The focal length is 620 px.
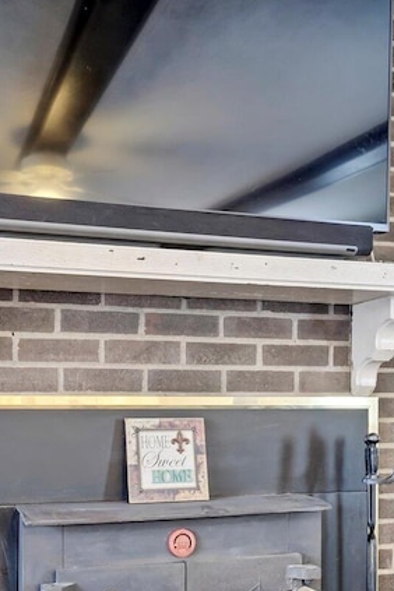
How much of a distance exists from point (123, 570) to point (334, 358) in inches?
33.2

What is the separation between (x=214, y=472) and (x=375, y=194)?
865 millimetres

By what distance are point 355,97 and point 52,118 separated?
817mm

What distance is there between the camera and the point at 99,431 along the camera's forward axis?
1486mm

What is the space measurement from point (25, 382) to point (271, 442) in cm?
67

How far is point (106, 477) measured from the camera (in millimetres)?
1462

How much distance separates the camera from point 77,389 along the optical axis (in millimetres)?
1497

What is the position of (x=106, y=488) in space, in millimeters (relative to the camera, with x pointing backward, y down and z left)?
(-1457, 476, 220)

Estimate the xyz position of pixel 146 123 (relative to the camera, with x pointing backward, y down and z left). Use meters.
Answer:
(-1.58, -0.38, 0.13)

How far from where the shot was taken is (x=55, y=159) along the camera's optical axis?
4.87 feet

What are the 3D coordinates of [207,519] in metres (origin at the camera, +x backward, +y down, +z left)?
(-1.41, 0.53, -0.03)

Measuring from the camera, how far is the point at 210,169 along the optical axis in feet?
5.36

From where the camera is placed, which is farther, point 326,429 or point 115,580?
point 326,429

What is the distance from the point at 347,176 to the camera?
1.80m

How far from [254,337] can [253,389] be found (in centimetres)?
14

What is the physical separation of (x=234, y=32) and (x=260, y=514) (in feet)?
3.86

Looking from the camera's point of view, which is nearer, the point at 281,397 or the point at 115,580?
the point at 115,580

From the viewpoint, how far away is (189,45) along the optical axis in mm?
1666

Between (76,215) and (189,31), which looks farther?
(189,31)

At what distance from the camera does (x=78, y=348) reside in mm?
1524

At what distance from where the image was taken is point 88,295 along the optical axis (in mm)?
1563
